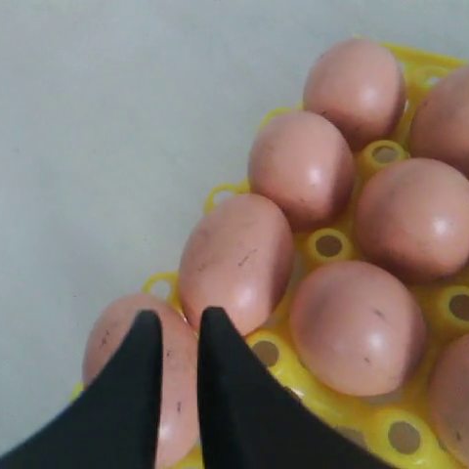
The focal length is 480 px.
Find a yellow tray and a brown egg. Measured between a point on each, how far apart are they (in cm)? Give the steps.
Yellow tray: pixel (389, 424), depth ≈ 15.8 cm
Brown egg: pixel (359, 329), depth ≈ 15.5 cm
Offset across the image ≈ 3.3 cm
Depth offset = 15.8 − 15.5 = 0.3 cm
Straight-line distance = √(offset across the image² + depth offset²) = √(3.3² + 0.3²) = 3.3 cm
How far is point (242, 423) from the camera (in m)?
0.07
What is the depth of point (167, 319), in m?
0.18
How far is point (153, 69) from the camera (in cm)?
33.6
